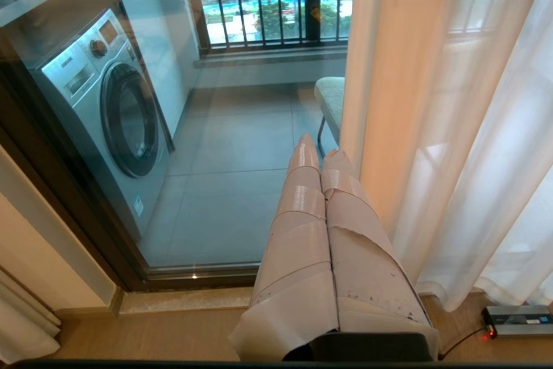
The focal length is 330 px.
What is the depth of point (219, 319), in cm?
125.0
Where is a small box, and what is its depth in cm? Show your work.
Location: (520, 321)
Edges: (520, 305), (521, 336)
Span in the image = √((521 − 520)² + (336 − 305)²) = 31 px
Real span ≈ 10.3 cm
Depth = focal length × real span / span in the image = 330 × 10.3 / 31 = 109.6 cm
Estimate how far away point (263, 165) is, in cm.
93.5
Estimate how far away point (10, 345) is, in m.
1.10
